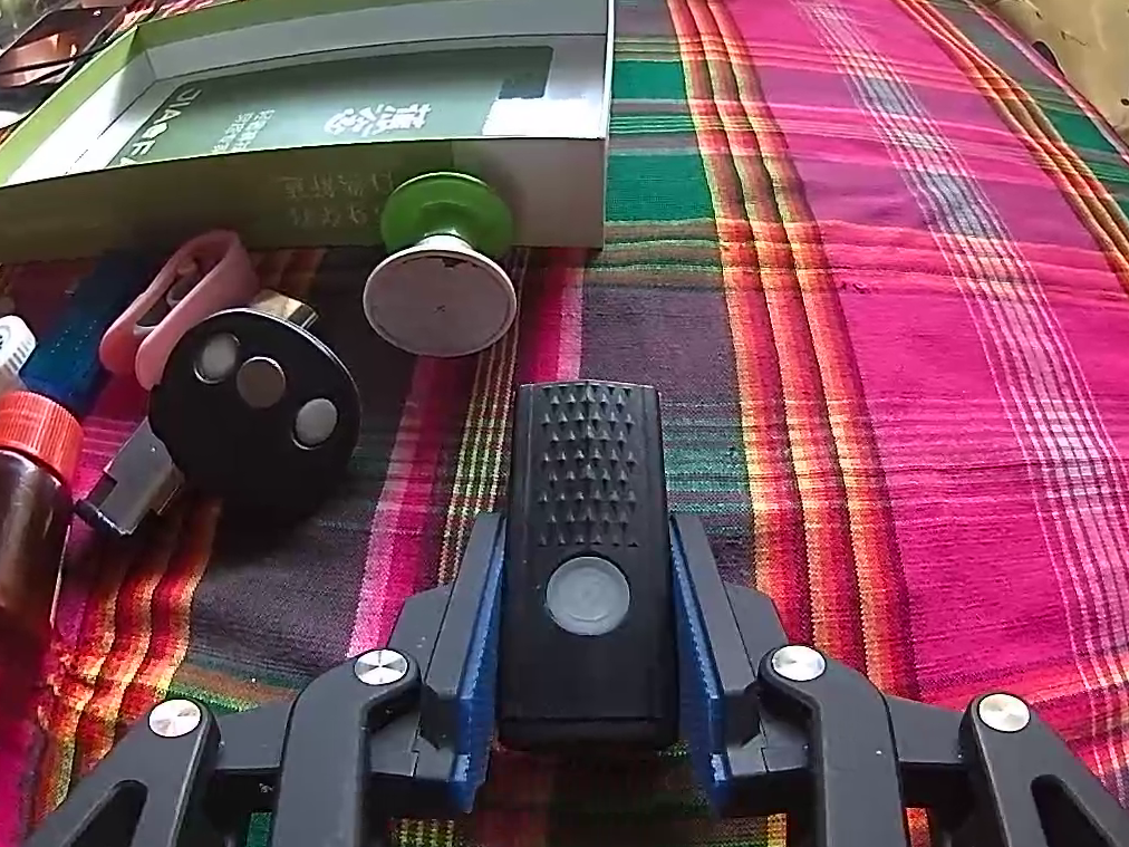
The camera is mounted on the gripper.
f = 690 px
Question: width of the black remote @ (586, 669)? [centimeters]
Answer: 2.6 cm.

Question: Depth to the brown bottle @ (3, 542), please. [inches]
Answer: 3.9 in.

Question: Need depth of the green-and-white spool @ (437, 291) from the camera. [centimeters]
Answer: 14.5 cm.

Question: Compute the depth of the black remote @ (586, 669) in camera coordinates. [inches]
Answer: 3.7 in.

